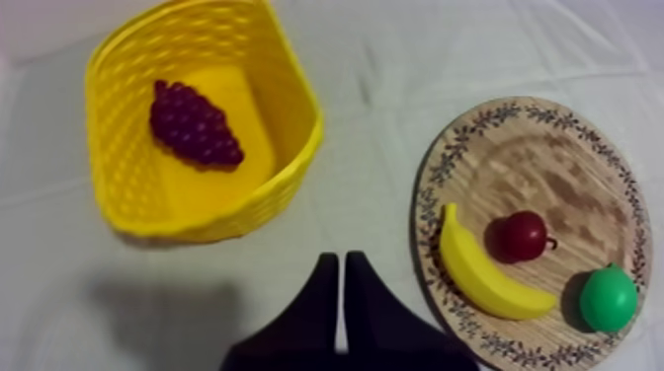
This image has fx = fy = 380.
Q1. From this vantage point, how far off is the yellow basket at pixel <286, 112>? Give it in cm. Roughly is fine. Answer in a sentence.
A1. From the viewpoint of this photo, the yellow basket at pixel <286, 112> is 35 cm away.

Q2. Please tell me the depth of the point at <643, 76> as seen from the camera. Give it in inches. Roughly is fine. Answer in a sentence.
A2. The camera is separated from the point at <643, 76> by 18 in.

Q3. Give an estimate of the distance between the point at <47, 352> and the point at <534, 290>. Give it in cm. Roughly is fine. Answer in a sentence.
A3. The real-world distance between the point at <47, 352> and the point at <534, 290> is approximately 51 cm.

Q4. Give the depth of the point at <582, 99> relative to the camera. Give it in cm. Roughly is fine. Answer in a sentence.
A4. In camera coordinates, the point at <582, 99> has a depth of 43 cm.

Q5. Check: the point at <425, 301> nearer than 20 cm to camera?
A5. Nope

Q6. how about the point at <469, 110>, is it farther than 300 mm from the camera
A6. Yep

